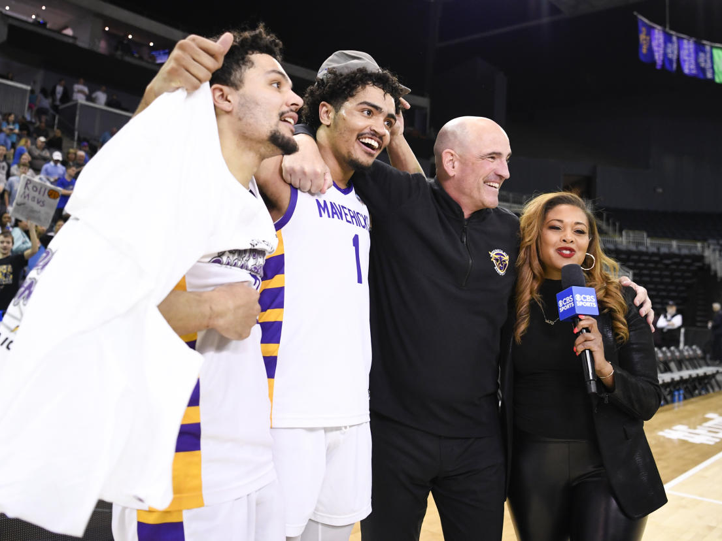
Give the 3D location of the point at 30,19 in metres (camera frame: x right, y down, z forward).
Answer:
(-9.61, -7.31, 17.03)

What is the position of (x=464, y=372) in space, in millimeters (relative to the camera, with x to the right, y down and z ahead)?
(377, 370, 2152)

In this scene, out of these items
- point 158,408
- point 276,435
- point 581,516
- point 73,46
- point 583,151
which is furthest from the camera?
point 583,151

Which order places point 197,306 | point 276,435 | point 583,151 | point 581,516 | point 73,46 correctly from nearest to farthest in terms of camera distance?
point 197,306 < point 276,435 < point 581,516 < point 73,46 < point 583,151

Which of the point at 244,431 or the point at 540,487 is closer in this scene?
the point at 244,431

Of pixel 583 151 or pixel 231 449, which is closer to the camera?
pixel 231 449

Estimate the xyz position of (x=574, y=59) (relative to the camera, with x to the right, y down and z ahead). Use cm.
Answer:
(763, -754, 2120)

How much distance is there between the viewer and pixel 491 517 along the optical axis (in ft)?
6.97

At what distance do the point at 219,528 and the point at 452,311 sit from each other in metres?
1.16

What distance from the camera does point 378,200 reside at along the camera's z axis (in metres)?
2.18

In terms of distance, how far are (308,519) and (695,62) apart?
62.5 feet

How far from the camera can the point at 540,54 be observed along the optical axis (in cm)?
2101

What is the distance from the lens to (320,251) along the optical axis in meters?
1.83

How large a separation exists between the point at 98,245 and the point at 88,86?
699 inches

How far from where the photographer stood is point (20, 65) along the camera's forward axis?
15684 mm

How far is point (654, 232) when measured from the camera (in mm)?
21315

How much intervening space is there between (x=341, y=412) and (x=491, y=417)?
0.73 meters

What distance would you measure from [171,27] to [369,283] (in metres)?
18.1

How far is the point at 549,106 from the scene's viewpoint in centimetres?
2454

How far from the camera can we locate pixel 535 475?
84.5 inches

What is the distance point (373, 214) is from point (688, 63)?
18.0 meters

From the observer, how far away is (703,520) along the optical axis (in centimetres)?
411
